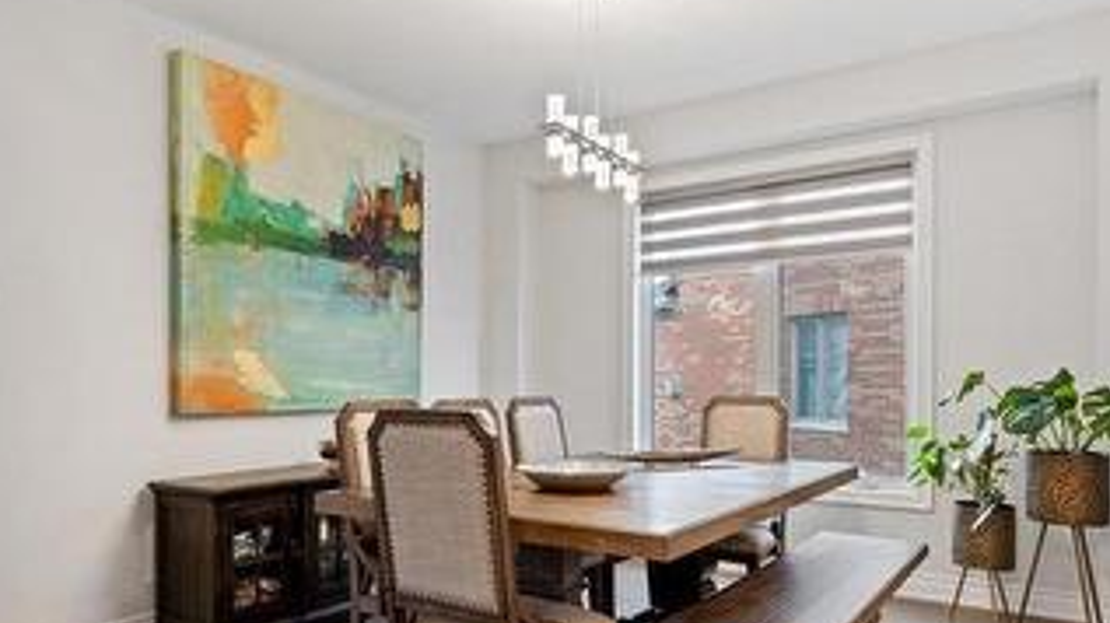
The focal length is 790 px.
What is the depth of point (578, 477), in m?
2.410
